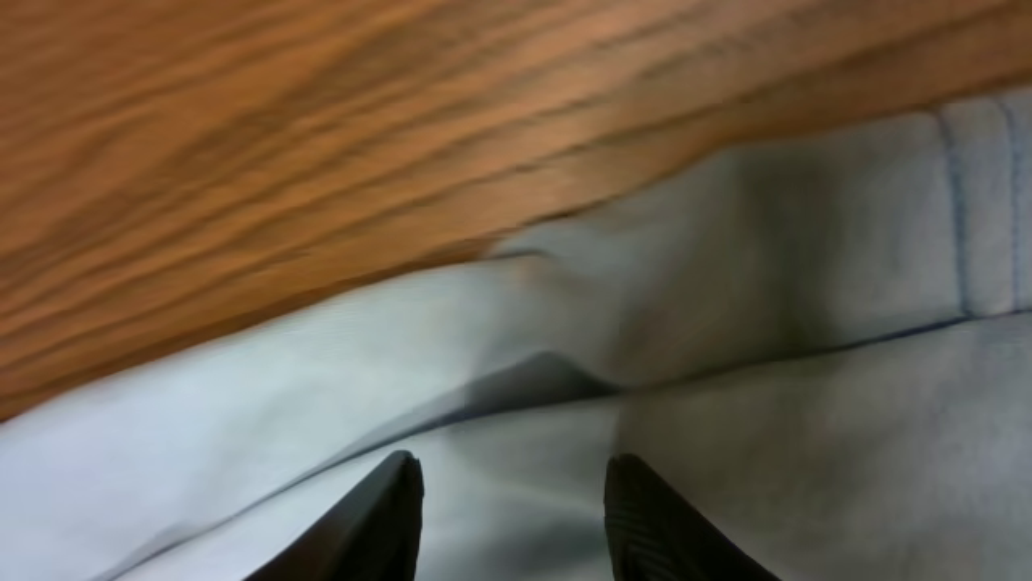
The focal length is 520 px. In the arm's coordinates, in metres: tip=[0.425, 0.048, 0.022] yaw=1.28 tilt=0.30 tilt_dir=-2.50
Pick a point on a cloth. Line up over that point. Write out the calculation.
Cloth: at (758, 328)
Where the gripper would land: (541, 409)
Error right in the picture ≈ 0.045 m
Error up in the picture ≈ 0.024 m
Picture right, in the arm's axes = (cos(yaw), sin(yaw)) = (cos(1.28), sin(1.28)) = (0.287, 0.958)
Picture up, in the arm's axes = (-sin(yaw), cos(yaw)) = (-0.958, 0.287)
Move = error right × picture right + error up × picture up = 0.045 × (0.287, 0.958) + 0.024 × (-0.958, 0.287) = (-0.010, 0.050) m
New position = tip + move = (0.425, 0.048) + (-0.010, 0.050) = (0.415, 0.098) m
Length of the move = √((-0.010)² + 0.050²) = 0.051 m
Lined up already (within 0.02 m)? 0.051 ≥ 0.02, so no
